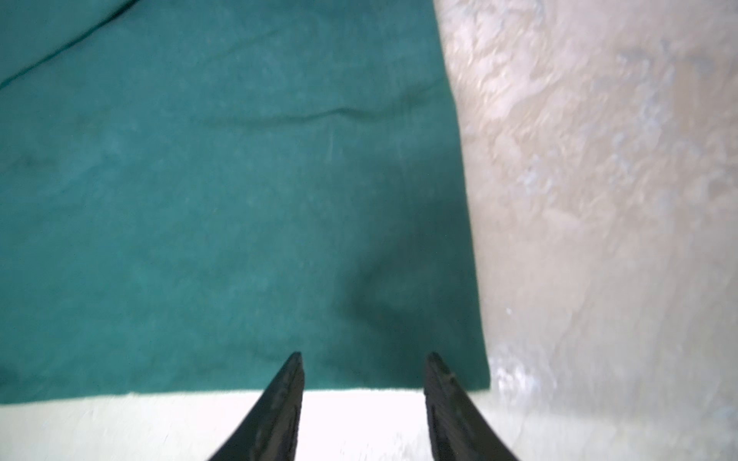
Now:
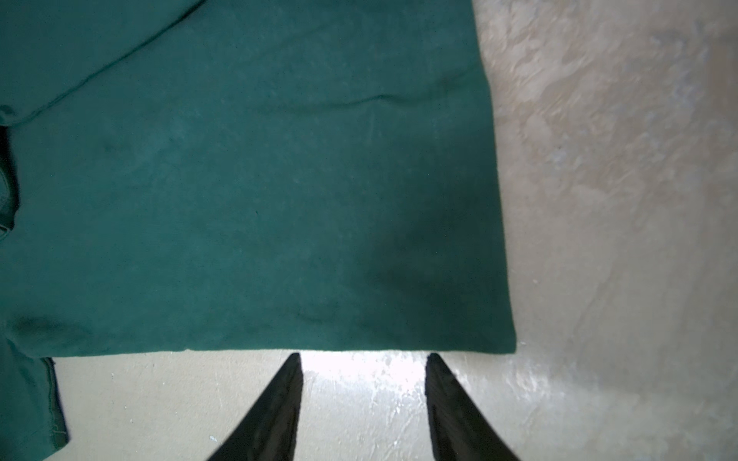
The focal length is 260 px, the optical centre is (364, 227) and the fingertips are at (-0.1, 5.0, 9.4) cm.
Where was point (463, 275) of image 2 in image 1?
[433, 305]
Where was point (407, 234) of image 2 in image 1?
[373, 262]
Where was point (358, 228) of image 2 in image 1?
[320, 254]
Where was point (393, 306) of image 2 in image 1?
[359, 341]
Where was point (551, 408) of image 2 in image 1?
[528, 445]
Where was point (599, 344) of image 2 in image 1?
[574, 376]
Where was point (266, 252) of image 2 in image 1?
[218, 282]
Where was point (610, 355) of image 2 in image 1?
[586, 388]
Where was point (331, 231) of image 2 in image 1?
[289, 259]
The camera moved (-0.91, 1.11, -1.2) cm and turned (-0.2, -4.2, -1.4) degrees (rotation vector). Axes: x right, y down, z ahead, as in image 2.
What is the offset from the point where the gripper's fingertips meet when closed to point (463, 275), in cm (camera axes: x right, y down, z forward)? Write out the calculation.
Same point in image 1: (433, 305)
Lens distortion: small
Without the rotation = (433, 305) rotated by (0.2, 4.2, 1.4) degrees = (452, 308)
Disparity in y = 308 - 275 = 33 px
Pixels from centre = 308 - 227 = 81 px
Depth = (focal length * move down - pixels from centre * move ahead) / disparity = (260 * 1.11 - 81 * (-1.2)) / 33 = (288.6 - (-97.2)) / 33 = 385.8 / 33 = 11.7 cm
Right of the camera ~ 4.4 cm
Down from the camera ~ 2.0 cm
Offset = (right, down, depth) - fingertips = (4.4, 2.0, 11.7) - (-0.1, 5.0, 9.4) = (4.5, -3.0, 2.3) cm
Between the fingers? no
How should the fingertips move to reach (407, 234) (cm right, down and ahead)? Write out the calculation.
Same point in image 1: (373, 262)
Lens distortion: small, but non-square pixels can throw off triangulation
Depth ~ 13.0 cm
Right of the camera = (x - centre x) * depth / focal length = (407 - 364) * 13.0 / 260 = 2.1 cm
Down from the camera = (y - centre y) * depth / focal length = (234 - 227) * 13.0 / 260 = 0.3 cm
Offset = (right, down, depth) - fingertips = (2.1, 0.3, 13.0) - (-0.1, 5.0, 9.4) = (2.2, -4.7, 3.6) cm
Between the fingers? no
